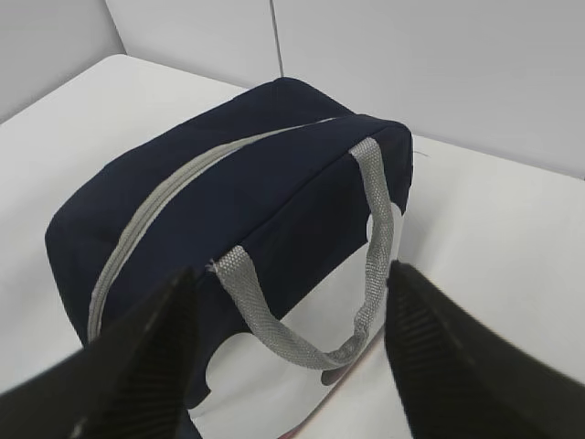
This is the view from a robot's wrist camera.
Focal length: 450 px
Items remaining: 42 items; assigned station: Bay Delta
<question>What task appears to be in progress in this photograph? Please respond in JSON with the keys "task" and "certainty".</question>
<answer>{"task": "approaching or handling a fabric bag with a gripper", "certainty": "moderate"}</answer>
<question>In this photo, does point (544, 167) lie less than 200mm from the point the shot was taken from? (yes/no)</question>
<answer>no</answer>
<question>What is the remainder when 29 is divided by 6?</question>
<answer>The remainder is 5.</answer>
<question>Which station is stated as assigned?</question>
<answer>Bay Delta</answer>
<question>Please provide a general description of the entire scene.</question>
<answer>A dark navy fabric bag with a looped grey webbing strap and a pale grey strip along its body rests on a white surface. Two dark, blurred gripper fingers extend into the view from the bottom edge. The background consists of plain, pale panels.</answer>
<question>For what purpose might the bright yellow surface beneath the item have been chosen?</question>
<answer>The surface beneath the item is white rather than bright yellow.</answer>
